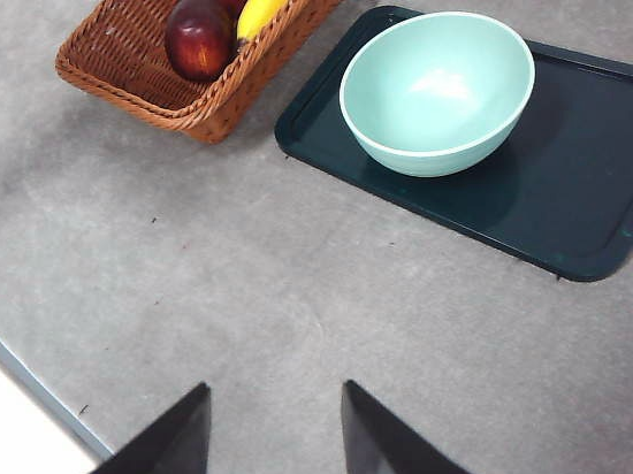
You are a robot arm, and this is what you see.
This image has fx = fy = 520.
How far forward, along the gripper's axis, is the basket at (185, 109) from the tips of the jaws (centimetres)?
30 centimetres.
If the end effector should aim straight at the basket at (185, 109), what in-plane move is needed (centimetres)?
Left: 7 centimetres; up: 5 centimetres.
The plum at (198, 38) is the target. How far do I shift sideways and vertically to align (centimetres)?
Left: 6 centimetres; up: 10 centimetres.
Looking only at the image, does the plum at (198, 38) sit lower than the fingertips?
No.
